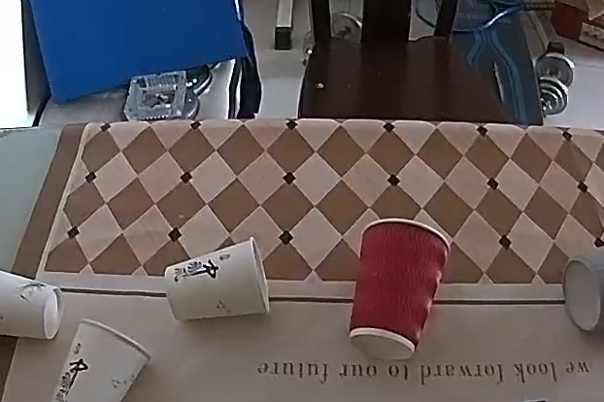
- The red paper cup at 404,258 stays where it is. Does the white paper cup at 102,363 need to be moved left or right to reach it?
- Right.
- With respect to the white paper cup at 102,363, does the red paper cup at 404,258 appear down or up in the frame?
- Up.
